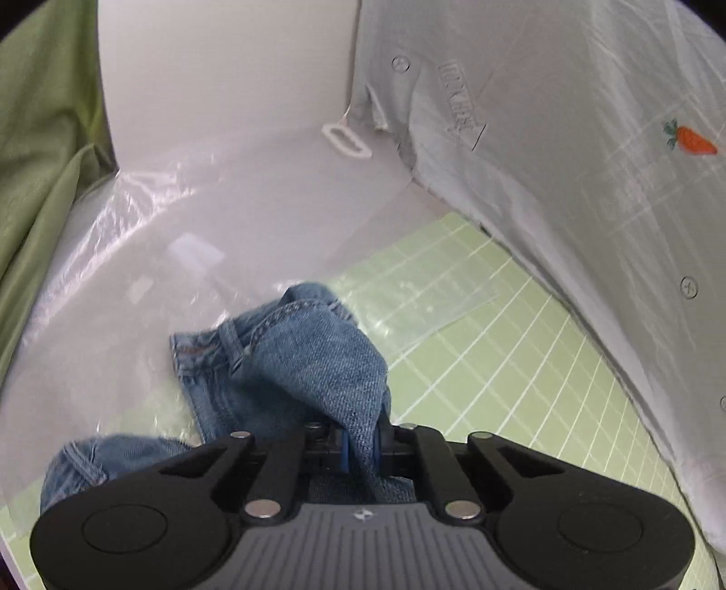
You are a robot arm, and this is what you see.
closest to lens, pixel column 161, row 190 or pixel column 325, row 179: pixel column 161, row 190
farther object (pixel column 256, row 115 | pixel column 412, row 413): pixel column 256, row 115
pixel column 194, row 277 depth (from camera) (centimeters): 27
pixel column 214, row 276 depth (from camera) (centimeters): 27
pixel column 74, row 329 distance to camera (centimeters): 21
